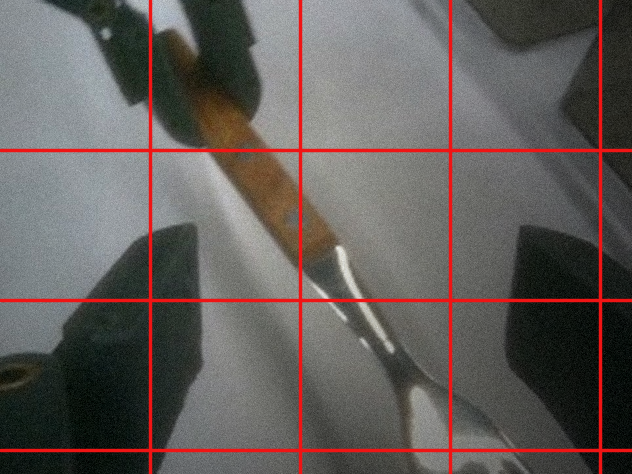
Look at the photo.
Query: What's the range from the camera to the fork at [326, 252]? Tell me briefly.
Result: Roughly 14.6 centimetres.
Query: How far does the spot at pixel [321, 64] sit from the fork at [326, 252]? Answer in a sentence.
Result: My estimate is 12.9 centimetres.
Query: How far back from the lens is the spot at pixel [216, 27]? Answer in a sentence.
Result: It's roughly 15.4 centimetres from the lens.
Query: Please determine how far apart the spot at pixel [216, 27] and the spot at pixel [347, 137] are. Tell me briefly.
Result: Around 8.4 centimetres, point to point.
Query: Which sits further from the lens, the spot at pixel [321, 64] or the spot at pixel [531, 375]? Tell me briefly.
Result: Farther: the spot at pixel [321, 64]
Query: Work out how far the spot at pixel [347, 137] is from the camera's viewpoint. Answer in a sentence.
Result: I'd estimate 22.7 centimetres.
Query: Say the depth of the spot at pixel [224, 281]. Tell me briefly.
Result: About 19.2 centimetres.
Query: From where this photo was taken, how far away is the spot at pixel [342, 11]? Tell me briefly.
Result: 26.5 centimetres from the camera.
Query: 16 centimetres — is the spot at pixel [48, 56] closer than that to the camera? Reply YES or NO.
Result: NO
